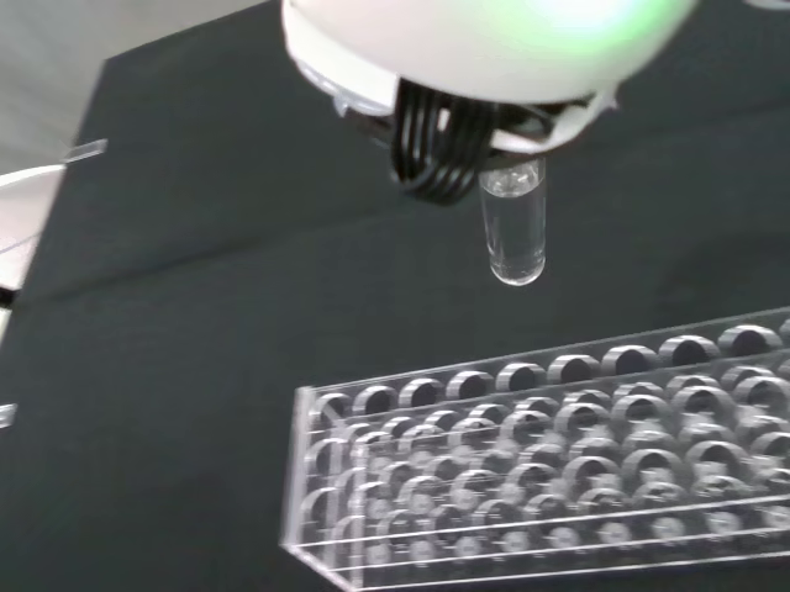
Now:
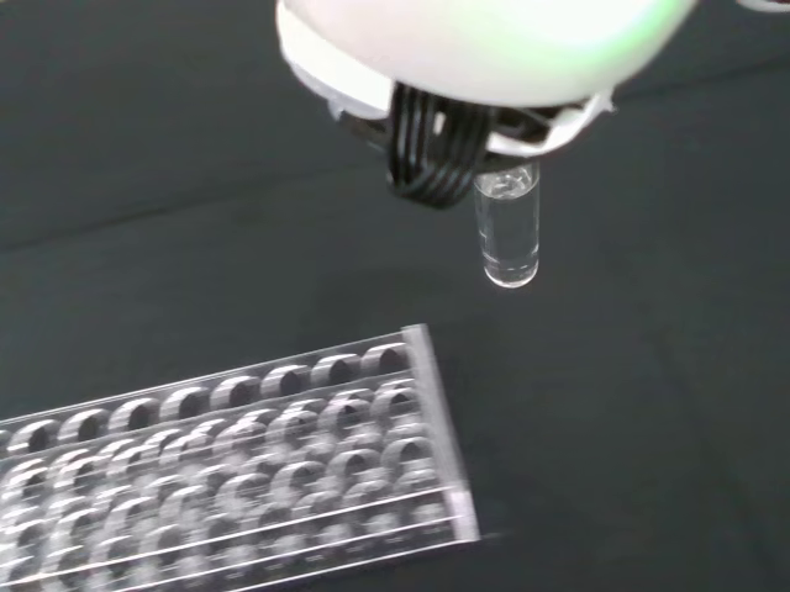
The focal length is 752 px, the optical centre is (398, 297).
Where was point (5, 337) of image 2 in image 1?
[335, 305]
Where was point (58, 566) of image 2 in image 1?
[405, 527]
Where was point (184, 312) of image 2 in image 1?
[505, 286]
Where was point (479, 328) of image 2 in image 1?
out of view
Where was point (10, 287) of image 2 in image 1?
[336, 258]
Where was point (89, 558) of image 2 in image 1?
[434, 522]
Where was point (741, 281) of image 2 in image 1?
out of view
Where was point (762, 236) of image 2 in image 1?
out of view
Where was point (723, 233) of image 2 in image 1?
out of view
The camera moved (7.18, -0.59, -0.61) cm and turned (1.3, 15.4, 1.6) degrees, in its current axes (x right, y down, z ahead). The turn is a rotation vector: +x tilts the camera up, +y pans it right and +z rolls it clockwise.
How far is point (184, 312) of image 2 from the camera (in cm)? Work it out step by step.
In image 1: (505, 286)
Lens distortion: small
With the camera's turn undone = (505, 286) rotated by (-1.3, -15.4, -1.6) degrees = (302, 303)
Shift in x = 302 - 184 = 118 px
Pixels from centre = 302 - 398 = -96 px
Depth = (focal length * move right - pixels from centre * move ahead) / shift = (752 * 7.18 - (-96) * (-0.61)) / 118 = (5399.36 - 58.56) / 118 = 5340.8 / 118 = 45.3 cm
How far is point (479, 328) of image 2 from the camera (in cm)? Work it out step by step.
In image 1: out of view, so can't triangulate
Depth by eye ~ 43.0 cm
